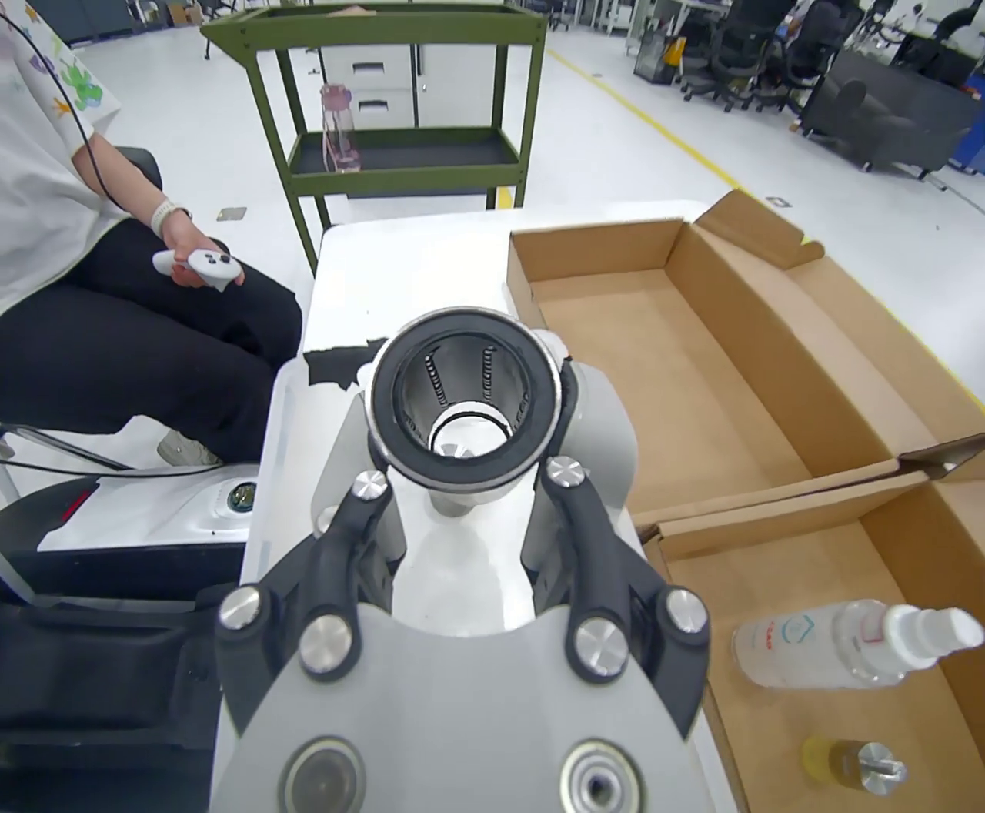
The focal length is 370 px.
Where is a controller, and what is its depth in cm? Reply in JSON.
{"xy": [213, 266], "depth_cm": 52.7}
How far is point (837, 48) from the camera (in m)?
2.268
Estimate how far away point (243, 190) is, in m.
1.778
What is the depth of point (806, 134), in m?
2.476
